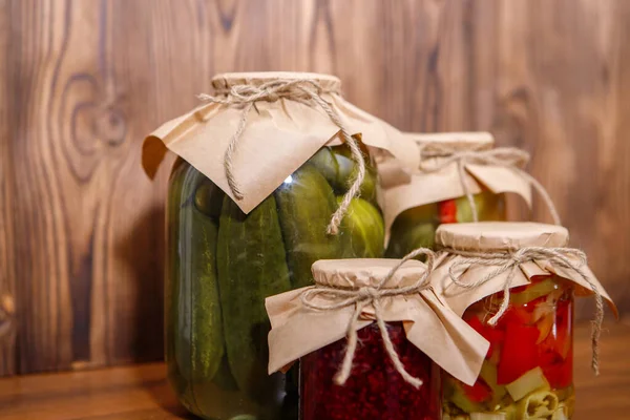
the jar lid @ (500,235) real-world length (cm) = 9.0
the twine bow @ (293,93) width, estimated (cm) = 11.3
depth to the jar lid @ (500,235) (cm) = 76.9
